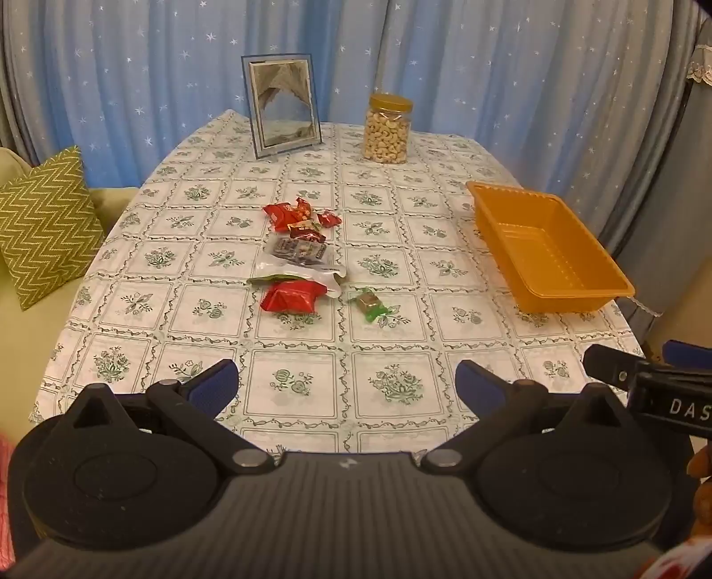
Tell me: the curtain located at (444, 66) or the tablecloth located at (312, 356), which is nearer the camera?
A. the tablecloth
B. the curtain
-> A. the tablecloth
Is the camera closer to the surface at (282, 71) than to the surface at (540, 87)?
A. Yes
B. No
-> A. Yes
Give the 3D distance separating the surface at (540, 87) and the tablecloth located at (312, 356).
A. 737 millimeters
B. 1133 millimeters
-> B. 1133 millimeters
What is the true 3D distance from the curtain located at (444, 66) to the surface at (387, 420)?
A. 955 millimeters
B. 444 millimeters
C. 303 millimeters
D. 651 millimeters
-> A. 955 millimeters
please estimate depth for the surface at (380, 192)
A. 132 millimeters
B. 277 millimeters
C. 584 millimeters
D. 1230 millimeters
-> C. 584 millimeters
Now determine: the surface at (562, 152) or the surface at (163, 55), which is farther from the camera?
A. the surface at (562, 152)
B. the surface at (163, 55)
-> A. the surface at (562, 152)
